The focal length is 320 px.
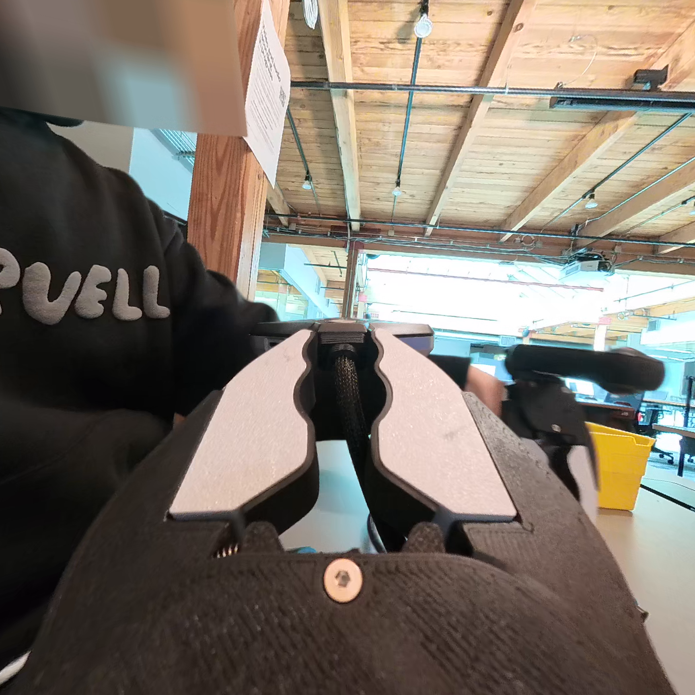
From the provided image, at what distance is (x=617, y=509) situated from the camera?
44.4 centimetres

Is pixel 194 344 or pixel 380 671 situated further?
pixel 194 344

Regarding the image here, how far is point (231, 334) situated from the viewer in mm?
365

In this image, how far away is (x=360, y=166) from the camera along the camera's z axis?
14.207 ft

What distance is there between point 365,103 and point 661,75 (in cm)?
231.8

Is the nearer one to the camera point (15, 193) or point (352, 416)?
point (352, 416)

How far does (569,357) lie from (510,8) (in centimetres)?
321.4

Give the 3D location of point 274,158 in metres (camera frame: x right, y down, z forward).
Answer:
(-0.259, -0.659, 1.147)

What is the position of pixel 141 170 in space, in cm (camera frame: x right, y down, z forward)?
(-199.8, -169.8, 313.7)

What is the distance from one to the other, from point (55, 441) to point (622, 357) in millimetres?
388

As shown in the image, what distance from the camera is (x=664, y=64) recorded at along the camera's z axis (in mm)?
2500

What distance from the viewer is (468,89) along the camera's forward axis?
247.5 cm

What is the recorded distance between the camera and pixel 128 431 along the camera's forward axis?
290mm

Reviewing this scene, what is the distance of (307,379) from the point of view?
0.330 feet

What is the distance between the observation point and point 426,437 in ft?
0.259

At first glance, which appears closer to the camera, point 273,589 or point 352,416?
point 273,589

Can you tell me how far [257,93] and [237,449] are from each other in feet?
3.975

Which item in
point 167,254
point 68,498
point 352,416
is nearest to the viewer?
point 352,416

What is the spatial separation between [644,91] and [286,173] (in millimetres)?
3816

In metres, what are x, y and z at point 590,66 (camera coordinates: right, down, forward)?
(1.929, -2.230, 2.676)

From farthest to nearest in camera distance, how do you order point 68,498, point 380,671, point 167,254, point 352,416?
point 167,254 → point 68,498 → point 352,416 → point 380,671

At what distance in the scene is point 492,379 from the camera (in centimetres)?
30.1

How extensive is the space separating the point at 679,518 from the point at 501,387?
1.276 ft
